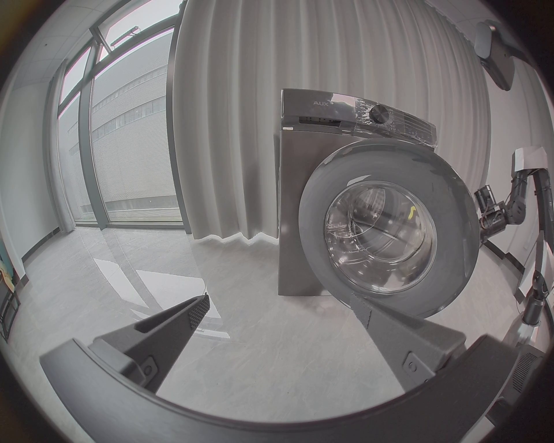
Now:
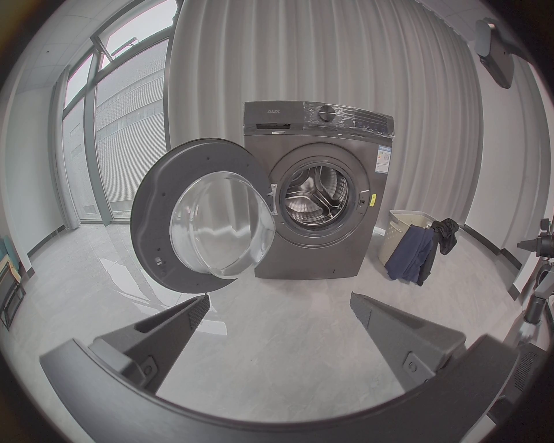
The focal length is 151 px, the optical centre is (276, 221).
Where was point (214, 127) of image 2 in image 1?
[225, 125]
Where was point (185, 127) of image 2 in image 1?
[193, 125]
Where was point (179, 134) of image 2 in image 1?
[184, 131]
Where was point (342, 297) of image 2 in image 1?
hidden
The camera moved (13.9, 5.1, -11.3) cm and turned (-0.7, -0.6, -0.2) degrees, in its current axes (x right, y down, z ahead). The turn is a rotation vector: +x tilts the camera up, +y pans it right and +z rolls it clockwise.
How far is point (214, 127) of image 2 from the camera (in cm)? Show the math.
Same point in image 1: (225, 125)
Lens distortion: too large to triangulate
Depth by eye ≈ 93.5 cm
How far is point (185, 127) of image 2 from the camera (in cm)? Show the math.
Same point in image 1: (193, 125)
Lens distortion: too large to triangulate
Depth by eye ≈ 89.2 cm
